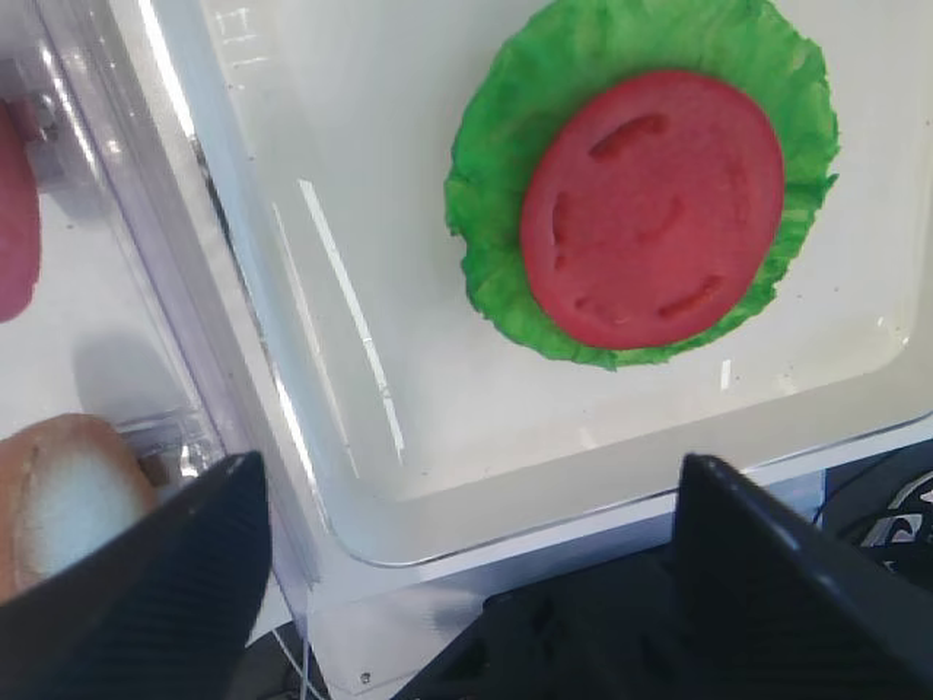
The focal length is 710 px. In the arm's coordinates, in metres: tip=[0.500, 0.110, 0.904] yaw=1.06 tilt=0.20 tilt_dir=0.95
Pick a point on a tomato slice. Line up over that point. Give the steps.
Tomato slice: at (656, 196)
Where the gripper would land: (394, 264)
Error right in the picture ≈ 0.072 m
Error up in the picture ≈ 0.025 m
Picture right, in the arm's axes = (cos(yaw), sin(yaw)) = (cos(1.06), sin(1.06)) = (0.489, 0.872)
Picture up, in the arm's axes = (-sin(yaw), cos(yaw)) = (-0.872, 0.489)
Move = error right · picture right + error up · picture up = 0.072 · (0.489, 0.872) + 0.025 · (-0.872, 0.489) = (0.013, 0.075) m
Goal = tip + move = (0.500, 0.110) + (0.013, 0.075) = (0.513, 0.185) m
Distance to move = √(0.013² + 0.075²) = 0.076 m
Lined up to begin with (within 0.02 m)? 0.076 ≥ 0.02, so no
